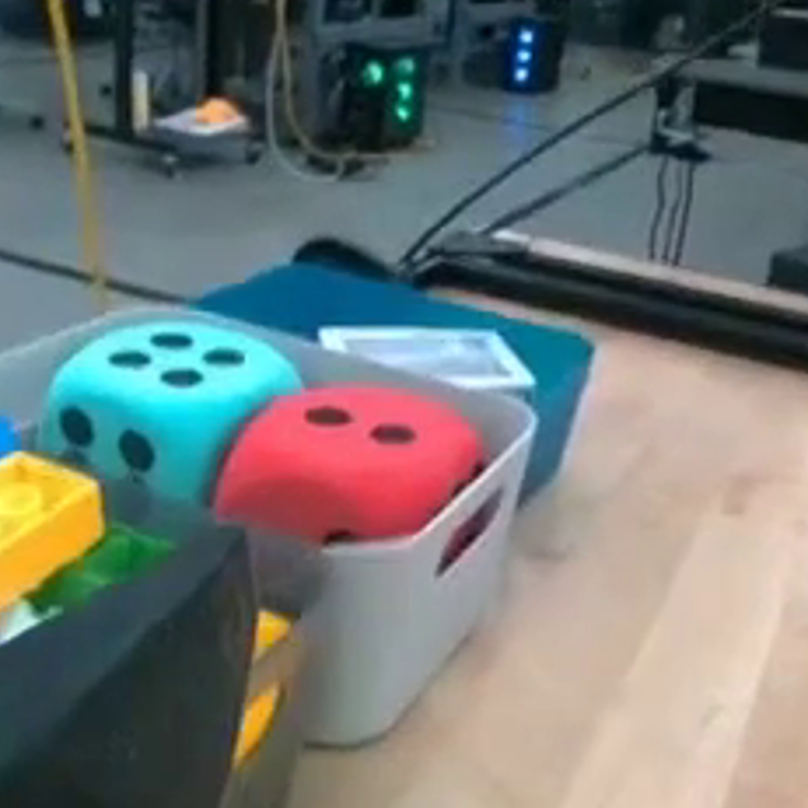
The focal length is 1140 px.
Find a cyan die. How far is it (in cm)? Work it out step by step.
Location: (162, 390)
Edges: (61, 368), (240, 427)
Size in pixels = sqrt((240 - 61)^2 + (427 - 368)^2) = 188 px
True size ≈ 7.4 cm
Distance = focal length * true size / size in pixels = 1140 * 7.4 / 188 = 44.9 cm
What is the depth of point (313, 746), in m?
0.371
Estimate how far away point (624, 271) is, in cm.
85.6
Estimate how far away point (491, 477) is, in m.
0.394
